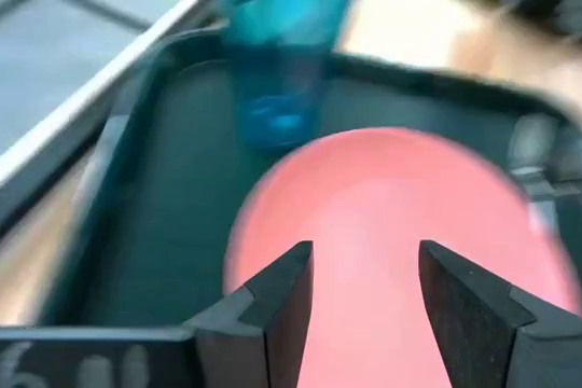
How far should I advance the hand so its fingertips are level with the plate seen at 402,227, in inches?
5.6 in
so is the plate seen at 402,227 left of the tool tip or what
No
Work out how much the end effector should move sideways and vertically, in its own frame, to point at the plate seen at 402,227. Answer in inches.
Right by 1.5 in; down by 2.2 in
